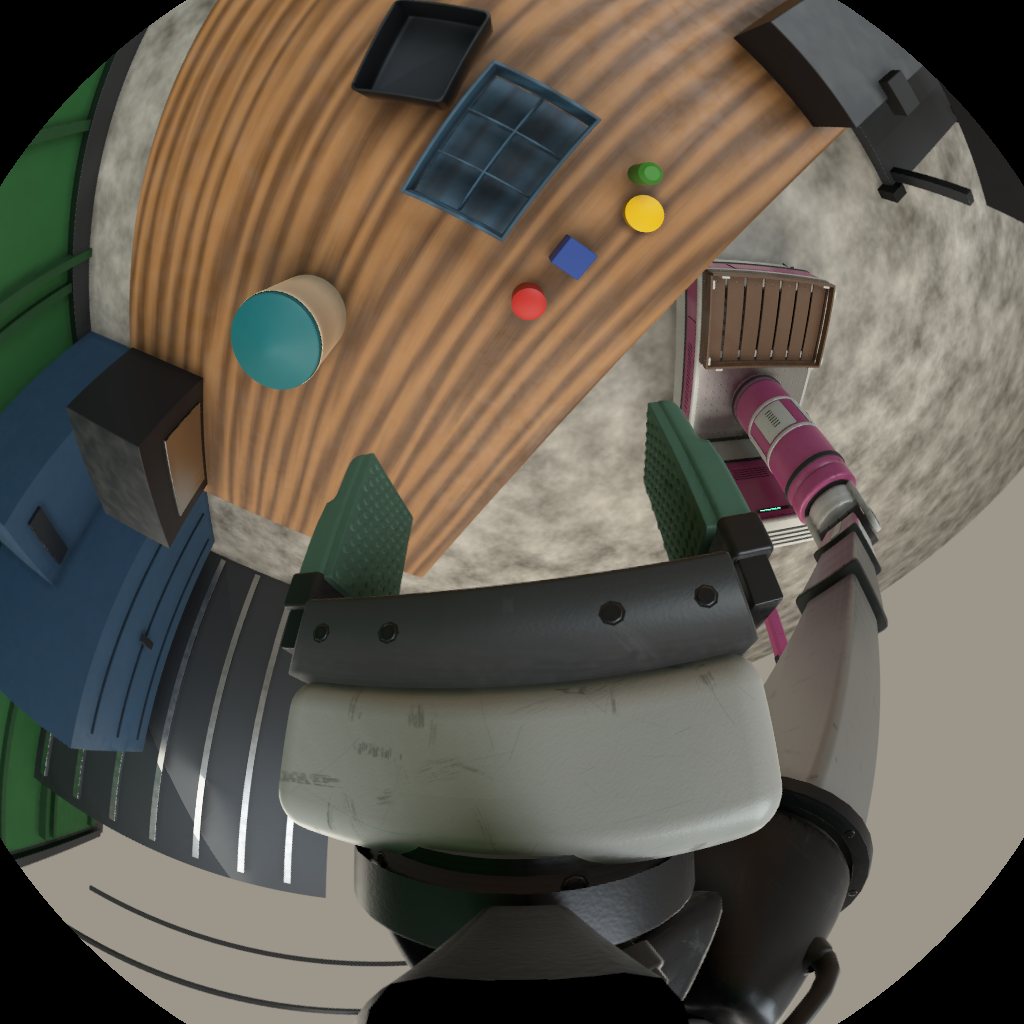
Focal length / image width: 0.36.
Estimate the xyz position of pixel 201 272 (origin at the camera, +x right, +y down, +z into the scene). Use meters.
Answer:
(-0.532, -0.410, 0.366)

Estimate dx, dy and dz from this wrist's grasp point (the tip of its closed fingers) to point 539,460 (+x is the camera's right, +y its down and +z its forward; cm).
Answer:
(13.0, -22.9, 160.4)

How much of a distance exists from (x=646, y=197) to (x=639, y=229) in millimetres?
50

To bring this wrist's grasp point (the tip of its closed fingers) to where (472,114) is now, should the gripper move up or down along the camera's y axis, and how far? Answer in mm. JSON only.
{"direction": "up", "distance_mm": 462}

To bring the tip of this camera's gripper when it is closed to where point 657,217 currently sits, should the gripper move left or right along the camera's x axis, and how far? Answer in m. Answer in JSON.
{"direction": "right", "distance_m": 0.195}

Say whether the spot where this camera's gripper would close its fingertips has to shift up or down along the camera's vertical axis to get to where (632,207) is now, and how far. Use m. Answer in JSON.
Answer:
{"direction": "up", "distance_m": 0.386}

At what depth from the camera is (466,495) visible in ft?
2.596

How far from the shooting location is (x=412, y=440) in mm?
676

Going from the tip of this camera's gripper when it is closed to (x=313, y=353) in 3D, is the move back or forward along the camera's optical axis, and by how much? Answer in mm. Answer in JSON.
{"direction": "forward", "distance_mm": 280}

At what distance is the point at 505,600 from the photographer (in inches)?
2.65

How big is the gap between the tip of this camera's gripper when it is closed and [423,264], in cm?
46.7

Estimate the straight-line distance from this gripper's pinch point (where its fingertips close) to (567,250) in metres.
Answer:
0.410

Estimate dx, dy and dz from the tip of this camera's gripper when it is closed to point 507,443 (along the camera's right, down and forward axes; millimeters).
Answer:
(-10, -113, 553)

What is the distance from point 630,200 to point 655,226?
0.166ft

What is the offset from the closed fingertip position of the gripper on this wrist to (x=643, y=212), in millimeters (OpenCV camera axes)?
(174, -381, 219)

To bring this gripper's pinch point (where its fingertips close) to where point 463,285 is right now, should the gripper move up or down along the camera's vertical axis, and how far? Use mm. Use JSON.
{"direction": "up", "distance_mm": 311}

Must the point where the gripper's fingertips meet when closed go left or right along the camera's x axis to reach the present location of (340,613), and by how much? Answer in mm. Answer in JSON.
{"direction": "left", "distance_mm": 39}

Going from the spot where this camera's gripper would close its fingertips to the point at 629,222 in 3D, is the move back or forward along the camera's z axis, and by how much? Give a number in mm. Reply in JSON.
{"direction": "forward", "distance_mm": 235}

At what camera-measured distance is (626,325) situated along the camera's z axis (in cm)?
49.9

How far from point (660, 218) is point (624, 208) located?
0.051 m
